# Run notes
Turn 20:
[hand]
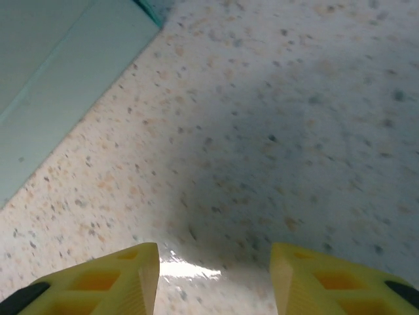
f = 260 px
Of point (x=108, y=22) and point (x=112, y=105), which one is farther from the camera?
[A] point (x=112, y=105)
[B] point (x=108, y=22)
A
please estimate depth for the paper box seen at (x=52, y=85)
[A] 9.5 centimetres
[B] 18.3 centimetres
A
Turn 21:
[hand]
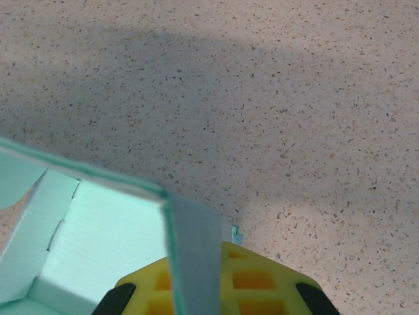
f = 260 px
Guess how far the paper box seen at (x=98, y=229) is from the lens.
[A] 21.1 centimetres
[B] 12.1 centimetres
A
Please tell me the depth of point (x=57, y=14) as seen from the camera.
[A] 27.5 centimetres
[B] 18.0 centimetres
A
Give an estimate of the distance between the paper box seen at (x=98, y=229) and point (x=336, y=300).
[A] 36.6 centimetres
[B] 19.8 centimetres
B
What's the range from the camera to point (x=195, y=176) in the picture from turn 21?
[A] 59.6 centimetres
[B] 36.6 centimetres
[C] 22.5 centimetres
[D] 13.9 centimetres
C
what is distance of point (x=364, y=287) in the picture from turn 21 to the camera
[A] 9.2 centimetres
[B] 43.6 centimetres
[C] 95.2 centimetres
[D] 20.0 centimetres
D
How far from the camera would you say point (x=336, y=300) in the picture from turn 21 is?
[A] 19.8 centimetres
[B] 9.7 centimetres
A
